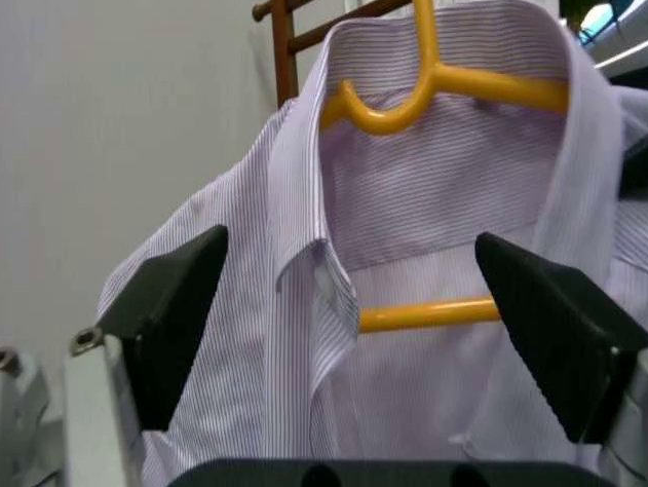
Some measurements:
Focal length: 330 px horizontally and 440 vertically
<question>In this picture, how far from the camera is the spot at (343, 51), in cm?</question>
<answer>approximately 19.0 centimetres</answer>
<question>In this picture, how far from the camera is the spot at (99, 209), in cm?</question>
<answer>approximately 54.9 centimetres</answer>
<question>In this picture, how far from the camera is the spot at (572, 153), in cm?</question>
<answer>approximately 15.7 centimetres</answer>
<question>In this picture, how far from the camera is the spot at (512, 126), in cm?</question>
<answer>approximately 19.9 centimetres</answer>
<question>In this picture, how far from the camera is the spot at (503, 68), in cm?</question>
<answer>approximately 19.7 centimetres</answer>
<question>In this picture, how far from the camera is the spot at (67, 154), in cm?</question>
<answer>approximately 51.8 centimetres</answer>
